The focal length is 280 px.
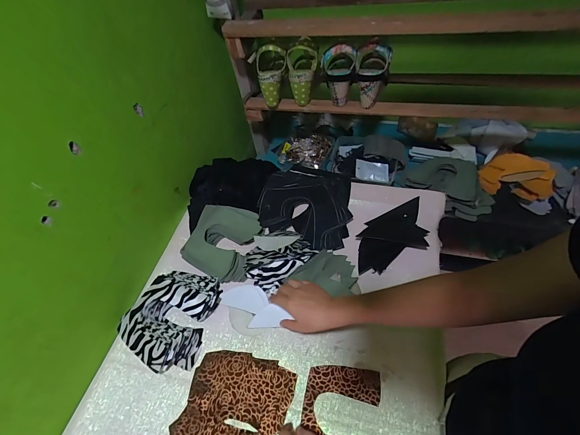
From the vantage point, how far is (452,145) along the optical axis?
0.906m

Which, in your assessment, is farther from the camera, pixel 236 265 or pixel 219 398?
pixel 236 265

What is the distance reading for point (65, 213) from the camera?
435mm

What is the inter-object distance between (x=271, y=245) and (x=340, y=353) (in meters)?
0.240

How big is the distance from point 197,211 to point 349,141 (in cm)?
55.6

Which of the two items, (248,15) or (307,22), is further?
(248,15)

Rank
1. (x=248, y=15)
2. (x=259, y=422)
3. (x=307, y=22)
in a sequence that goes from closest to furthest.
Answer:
(x=259, y=422) → (x=307, y=22) → (x=248, y=15)

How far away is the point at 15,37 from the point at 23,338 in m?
0.404

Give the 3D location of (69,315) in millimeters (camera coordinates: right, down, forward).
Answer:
(-359, 159, 461)

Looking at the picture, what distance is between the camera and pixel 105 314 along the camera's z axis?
0.527 metres

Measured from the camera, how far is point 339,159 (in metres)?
0.936

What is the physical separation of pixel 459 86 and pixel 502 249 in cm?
65.6

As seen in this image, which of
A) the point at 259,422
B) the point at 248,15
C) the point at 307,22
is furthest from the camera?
the point at 248,15

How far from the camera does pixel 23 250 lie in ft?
1.282

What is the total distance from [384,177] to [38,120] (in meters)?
0.767

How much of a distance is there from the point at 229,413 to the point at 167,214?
0.428m

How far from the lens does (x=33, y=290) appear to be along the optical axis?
40.7 centimetres

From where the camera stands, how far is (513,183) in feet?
2.612

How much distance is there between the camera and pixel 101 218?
492 mm

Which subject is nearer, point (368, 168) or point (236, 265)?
point (236, 265)

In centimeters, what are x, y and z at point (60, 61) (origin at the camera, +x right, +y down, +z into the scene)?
(-32.7, -22.2, 40.4)

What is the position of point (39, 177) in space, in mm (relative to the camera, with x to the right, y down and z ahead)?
(-352, -56, 397)

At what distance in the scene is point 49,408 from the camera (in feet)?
1.488
